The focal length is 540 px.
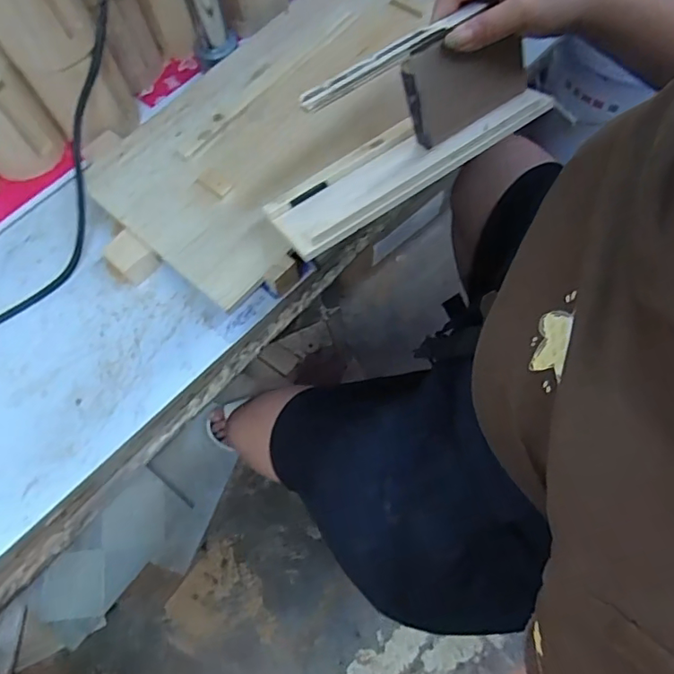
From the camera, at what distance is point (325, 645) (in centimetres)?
97.5

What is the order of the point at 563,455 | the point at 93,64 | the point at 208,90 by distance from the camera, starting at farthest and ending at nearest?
1. the point at 208,90
2. the point at 93,64
3. the point at 563,455

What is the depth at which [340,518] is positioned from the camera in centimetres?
50.8

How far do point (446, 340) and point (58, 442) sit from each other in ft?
1.139

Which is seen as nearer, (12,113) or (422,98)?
(422,98)

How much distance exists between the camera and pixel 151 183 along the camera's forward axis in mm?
504

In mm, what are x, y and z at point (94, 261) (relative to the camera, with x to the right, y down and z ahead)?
(-224, -70, 504)

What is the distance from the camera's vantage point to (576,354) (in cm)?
22.6

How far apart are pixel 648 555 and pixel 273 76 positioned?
0.520 metres

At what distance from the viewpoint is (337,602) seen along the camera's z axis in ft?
3.298

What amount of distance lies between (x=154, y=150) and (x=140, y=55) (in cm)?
13.4

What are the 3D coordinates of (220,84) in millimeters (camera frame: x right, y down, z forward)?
(-116, -251, 543)

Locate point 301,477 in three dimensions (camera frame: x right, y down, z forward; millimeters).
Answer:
(-34, 135, 525)

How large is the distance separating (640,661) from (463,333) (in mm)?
331

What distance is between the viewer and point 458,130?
1.446 feet

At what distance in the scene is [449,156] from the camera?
1.359 ft

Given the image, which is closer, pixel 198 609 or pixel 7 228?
pixel 7 228

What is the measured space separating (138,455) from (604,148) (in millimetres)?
416

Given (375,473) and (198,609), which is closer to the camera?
(375,473)

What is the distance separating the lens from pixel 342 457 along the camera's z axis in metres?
0.522

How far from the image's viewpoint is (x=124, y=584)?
937mm

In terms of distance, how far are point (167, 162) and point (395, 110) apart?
0.734 ft

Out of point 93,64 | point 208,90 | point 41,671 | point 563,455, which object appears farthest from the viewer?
point 41,671
